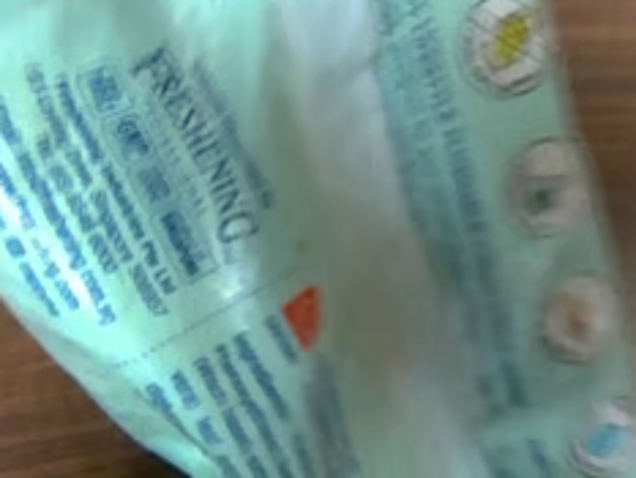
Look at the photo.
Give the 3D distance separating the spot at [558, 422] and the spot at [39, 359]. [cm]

6.8 centimetres.

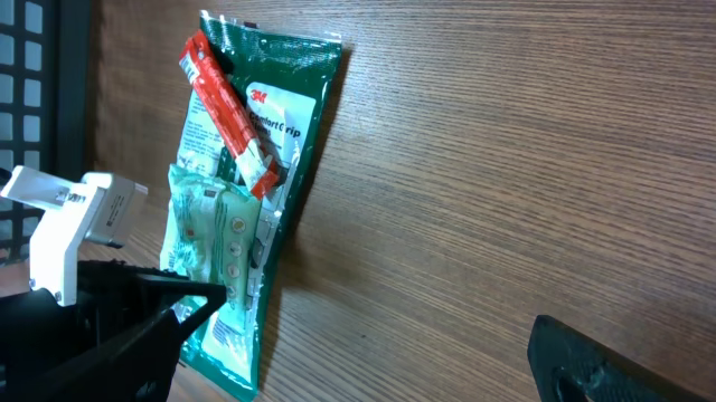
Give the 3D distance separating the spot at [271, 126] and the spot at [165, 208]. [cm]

16.7 centimetres.

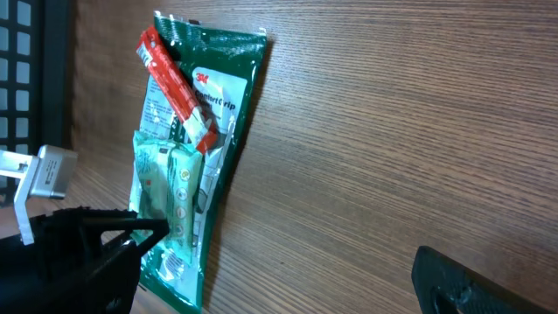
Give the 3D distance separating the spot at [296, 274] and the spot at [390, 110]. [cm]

15.7 centimetres.

